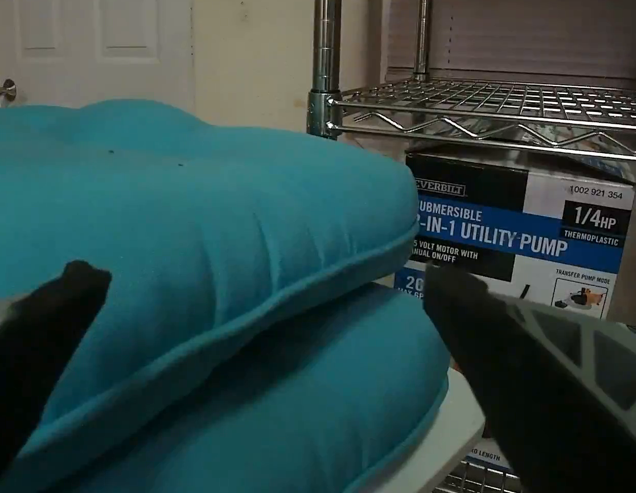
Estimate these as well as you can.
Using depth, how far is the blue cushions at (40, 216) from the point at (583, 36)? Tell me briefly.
About 96.3 centimeters.
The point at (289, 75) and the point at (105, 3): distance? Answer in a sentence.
It comes to 57.3 centimeters.
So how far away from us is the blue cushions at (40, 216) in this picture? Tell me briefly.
Around 14.7 centimeters.
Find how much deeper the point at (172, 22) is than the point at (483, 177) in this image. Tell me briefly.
About 61.4 centimeters.
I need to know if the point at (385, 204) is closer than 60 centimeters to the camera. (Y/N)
Y
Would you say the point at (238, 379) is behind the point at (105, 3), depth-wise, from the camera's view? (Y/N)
N
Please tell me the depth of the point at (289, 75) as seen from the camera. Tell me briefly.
98.8 centimeters.
